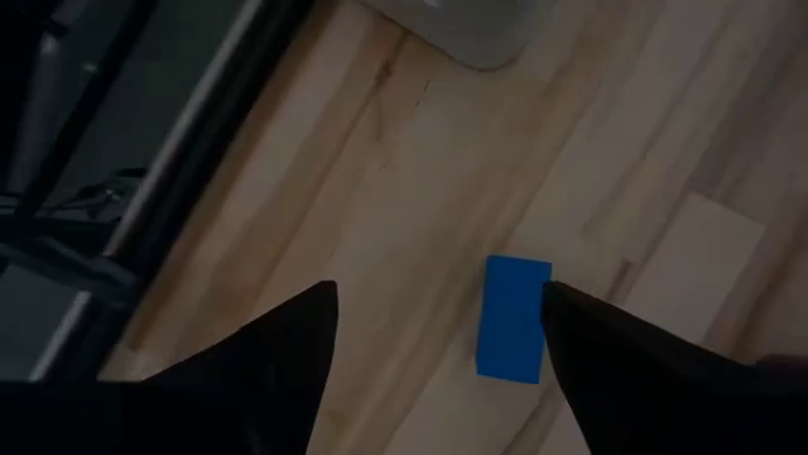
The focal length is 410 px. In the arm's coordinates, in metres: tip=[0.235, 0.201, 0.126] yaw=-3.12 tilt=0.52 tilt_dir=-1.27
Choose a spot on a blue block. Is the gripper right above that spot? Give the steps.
Blue block: pixel (514, 316)
Where the gripper would land: (460, 298)
Offset right in the picture ≈ 0.028 m
Offset up in the picture ≈ -0.009 m
Picture right, in the arm's axes = (cos(yaw), sin(yaw)) = (cos(-3.12), sin(-3.12)) = (-1.000, -0.022)
Picture up, in the arm's axes = (-sin(yaw), cos(yaw)) = (0.022, -1.000)
Move = offset right * picture right + offset up * picture up = 0.028 * (-1.000, -0.022) + (-0.009) * (0.022, -1.000) = (-0.028, 0.008) m
Goal = tip + move = (0.235, 0.201) + (-0.028, 0.008) = (0.207, 0.209) m
Length of the move = sqrt((-0.028)^2 + 0.008^2) = 0.029 m
Lined up (within 0.02 m)? 0.029 >= 0.02, so no
